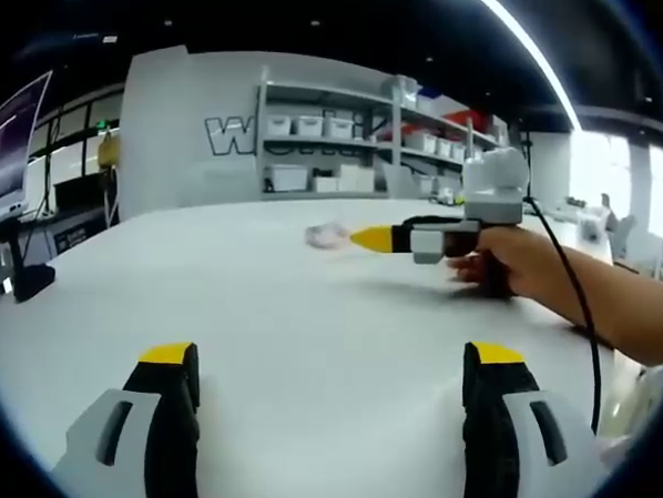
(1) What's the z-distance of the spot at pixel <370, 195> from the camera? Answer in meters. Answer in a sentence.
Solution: Measured from the camera, the spot at pixel <370, 195> is 2.57 m away.
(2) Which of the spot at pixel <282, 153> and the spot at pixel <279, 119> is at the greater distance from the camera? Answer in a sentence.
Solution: Of the pair the spot at pixel <282, 153> and the spot at pixel <279, 119>, the one farther out is the spot at pixel <282, 153>.
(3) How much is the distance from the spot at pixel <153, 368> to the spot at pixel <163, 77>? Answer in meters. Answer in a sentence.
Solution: Taking depth into account, the spot at pixel <153, 368> and the spot at pixel <163, 77> are 3.09 m apart.
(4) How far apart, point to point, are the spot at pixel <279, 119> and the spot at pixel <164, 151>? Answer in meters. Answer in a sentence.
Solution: The vector from the spot at pixel <279, 119> to the spot at pixel <164, 151> has a length of 1.33 m.
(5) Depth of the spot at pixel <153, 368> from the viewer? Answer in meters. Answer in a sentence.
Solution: The estimated depth of the spot at pixel <153, 368> from the camera is 0.07 m.
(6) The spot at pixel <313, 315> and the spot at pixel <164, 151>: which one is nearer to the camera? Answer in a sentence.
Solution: When the spot at pixel <313, 315> and the spot at pixel <164, 151> are compared by distance to the camera, the closer is the spot at pixel <313, 315>.
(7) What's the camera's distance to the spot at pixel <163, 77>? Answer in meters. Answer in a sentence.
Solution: The range from the camera to the spot at pixel <163, 77> is 1.59 m.
